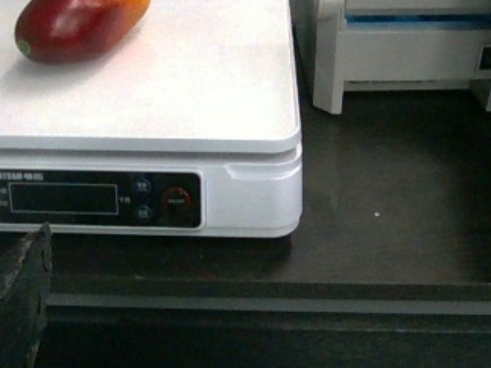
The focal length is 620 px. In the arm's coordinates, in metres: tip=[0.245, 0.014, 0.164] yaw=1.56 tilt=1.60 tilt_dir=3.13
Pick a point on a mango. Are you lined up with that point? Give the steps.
Mango: at (82, 14)
Going straight down, the gripper lands: below the picture
Gap right in the picture ≈ -0.119 m
Gap up in the picture ≈ 0.320 m
Picture right, in the arm's axes = (cos(yaw), sin(yaw)) = (cos(1.56), sin(1.56)) = (0.011, 1.000)
Picture up, in the arm's axes = (-sin(yaw), cos(yaw)) = (-1.000, 0.011)
Move = gap right * picture right + gap up * picture up = -0.119 * (0.011, 1.000) + 0.320 * (-1.000, 0.011) = (-0.321, -0.115) m
Target = tip + move = (0.245, 0.014) + (-0.321, -0.115) = (-0.076, -0.101) m
Length of the move = sqrt((-0.321)^2 + (-0.115)^2) = 0.341 m
Lined up (within 0.02 m)? 0.341 >= 0.02, so no
